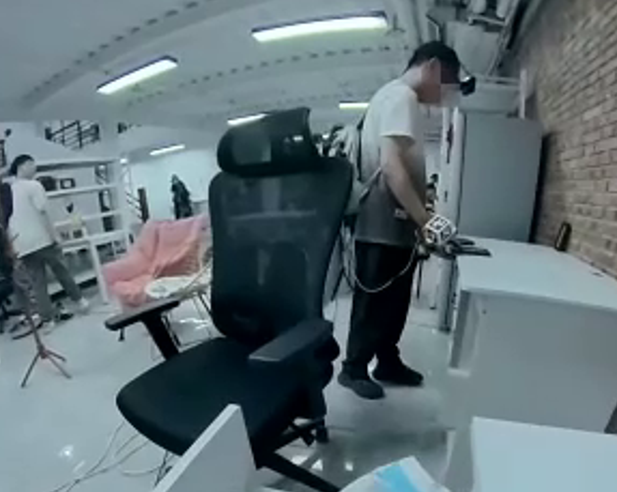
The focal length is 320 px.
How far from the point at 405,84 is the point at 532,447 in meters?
1.39

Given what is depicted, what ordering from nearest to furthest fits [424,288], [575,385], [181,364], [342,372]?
[575,385], [181,364], [342,372], [424,288]

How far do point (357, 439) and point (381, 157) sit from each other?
3.702 ft

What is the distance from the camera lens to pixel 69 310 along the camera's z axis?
125.10 inches

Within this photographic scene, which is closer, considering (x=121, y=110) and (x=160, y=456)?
(x=160, y=456)

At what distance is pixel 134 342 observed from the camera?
2.26 meters

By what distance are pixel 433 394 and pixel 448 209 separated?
1324 millimetres

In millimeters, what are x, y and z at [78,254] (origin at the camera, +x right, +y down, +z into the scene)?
(-3118, -81, 4152)

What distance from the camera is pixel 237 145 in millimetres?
1054

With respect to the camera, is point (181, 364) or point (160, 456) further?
point (160, 456)

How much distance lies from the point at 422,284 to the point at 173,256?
234.4cm

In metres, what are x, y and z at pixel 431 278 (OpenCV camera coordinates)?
(1.269, 0.288, 3.267)

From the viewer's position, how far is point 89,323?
279.0cm

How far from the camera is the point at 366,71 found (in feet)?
14.99

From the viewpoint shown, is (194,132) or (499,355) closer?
(499,355)

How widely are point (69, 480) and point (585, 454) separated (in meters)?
1.65

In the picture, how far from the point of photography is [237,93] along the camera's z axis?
5.23m

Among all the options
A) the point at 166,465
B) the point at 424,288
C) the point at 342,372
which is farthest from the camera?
the point at 424,288

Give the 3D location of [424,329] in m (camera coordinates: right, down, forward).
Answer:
(0.860, 0.586, 2.251)

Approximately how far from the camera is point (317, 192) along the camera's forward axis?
940 millimetres

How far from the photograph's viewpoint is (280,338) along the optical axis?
0.65 m

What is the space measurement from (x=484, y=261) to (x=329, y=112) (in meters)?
4.71

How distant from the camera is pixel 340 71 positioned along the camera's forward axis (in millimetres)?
4610
